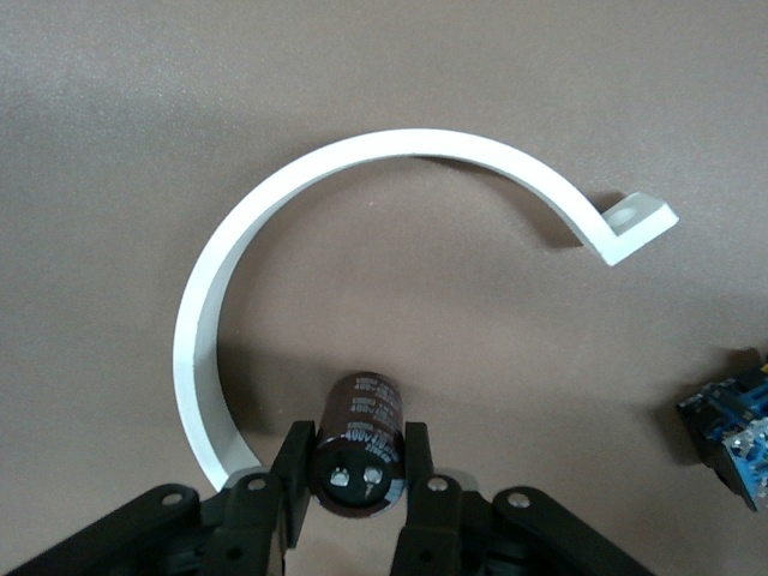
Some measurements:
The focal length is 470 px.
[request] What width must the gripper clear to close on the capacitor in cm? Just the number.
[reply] 2.7
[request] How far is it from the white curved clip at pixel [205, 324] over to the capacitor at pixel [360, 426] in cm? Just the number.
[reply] 6.1
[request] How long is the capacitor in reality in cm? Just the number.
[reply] 5.0
